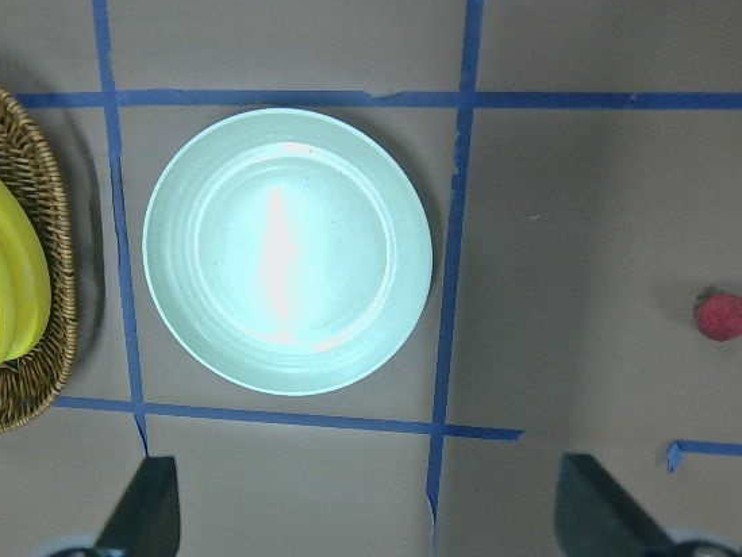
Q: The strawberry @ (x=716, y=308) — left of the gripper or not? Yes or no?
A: No
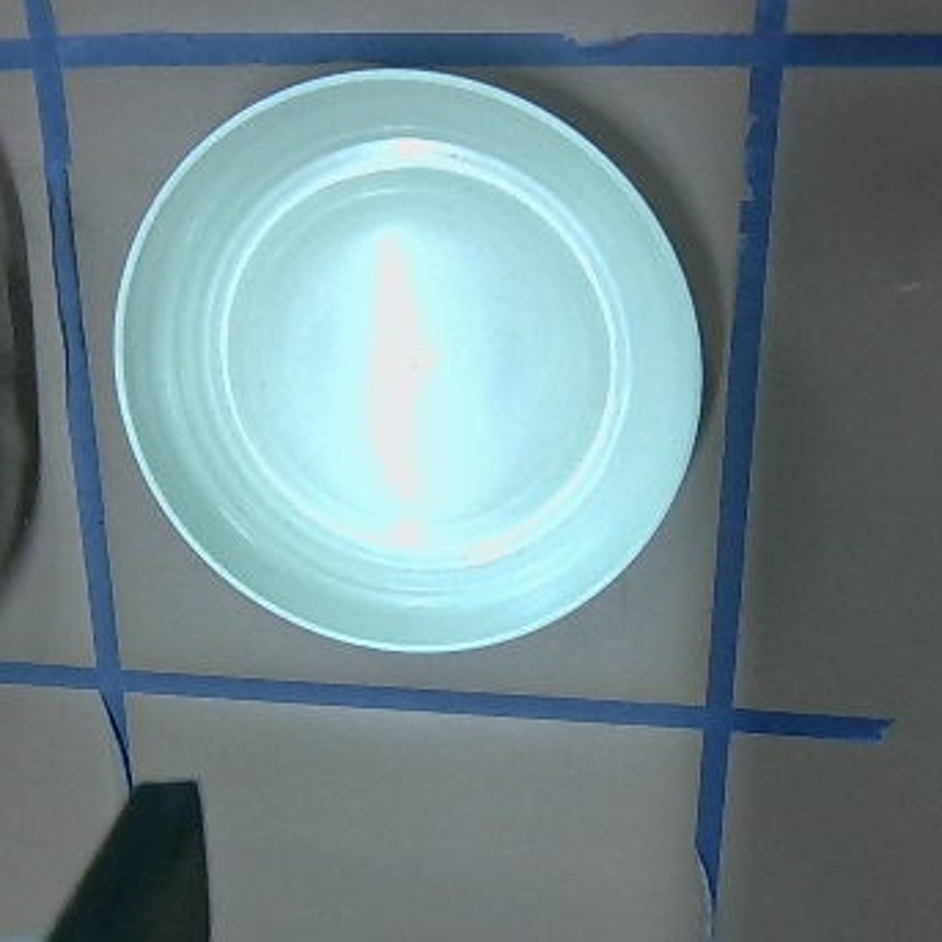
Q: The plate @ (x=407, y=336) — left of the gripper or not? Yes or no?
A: Yes
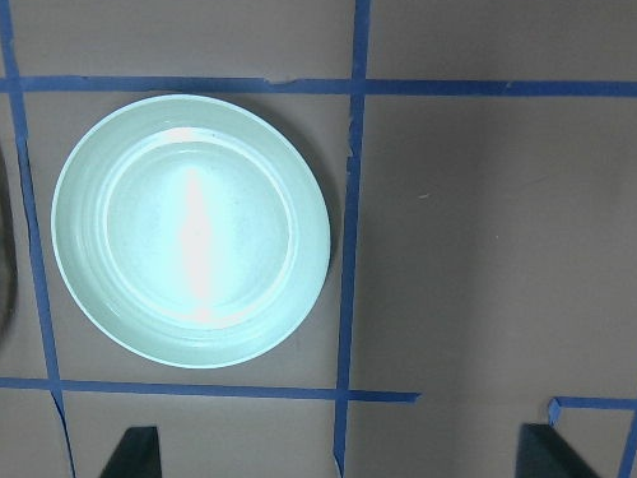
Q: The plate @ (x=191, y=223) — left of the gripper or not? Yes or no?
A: Yes
